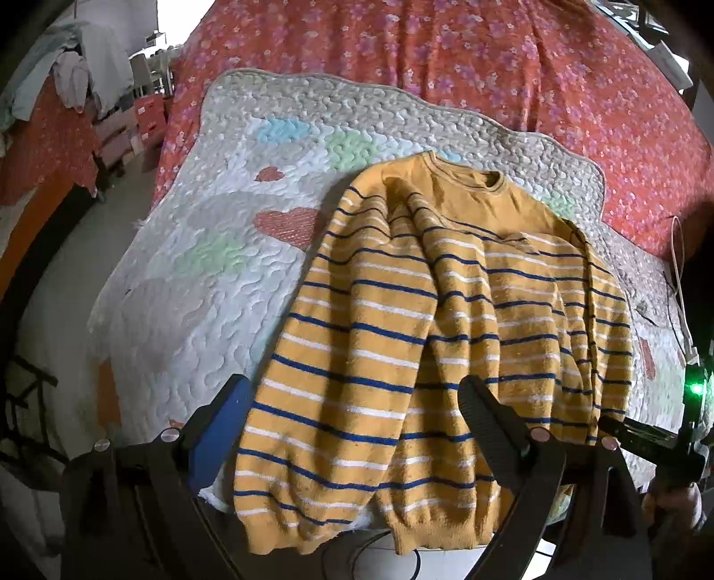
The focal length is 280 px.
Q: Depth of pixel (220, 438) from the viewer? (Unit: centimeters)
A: Approximately 7.8 centimeters.
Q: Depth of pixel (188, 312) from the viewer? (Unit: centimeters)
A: Approximately 25.0 centimeters.
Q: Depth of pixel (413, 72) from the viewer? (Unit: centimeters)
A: Approximately 36.5 centimeters.
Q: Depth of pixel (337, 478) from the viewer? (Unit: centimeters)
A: Approximately 18.3 centimeters.
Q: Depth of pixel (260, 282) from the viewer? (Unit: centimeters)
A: Approximately 28.1 centimeters.
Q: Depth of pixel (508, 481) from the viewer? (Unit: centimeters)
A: Approximately 6.2 centimeters.
